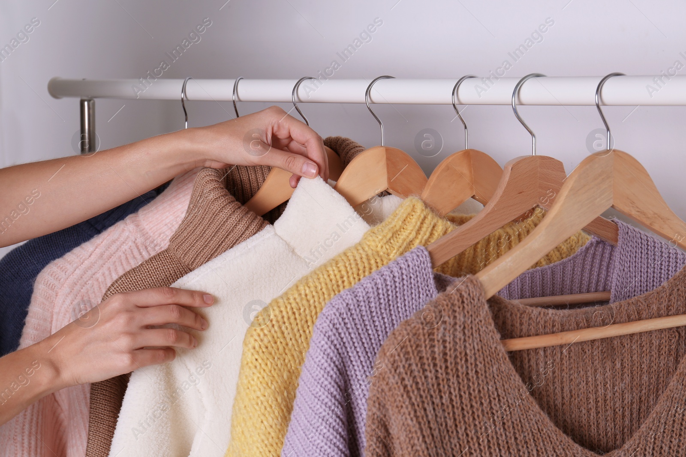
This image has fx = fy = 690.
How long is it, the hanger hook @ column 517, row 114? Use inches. Around 3.0 inches, longest side.
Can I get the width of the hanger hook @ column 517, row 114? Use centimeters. 4.6 centimeters or so.
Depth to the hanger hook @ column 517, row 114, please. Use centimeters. Somewhere near 68.7 centimeters.
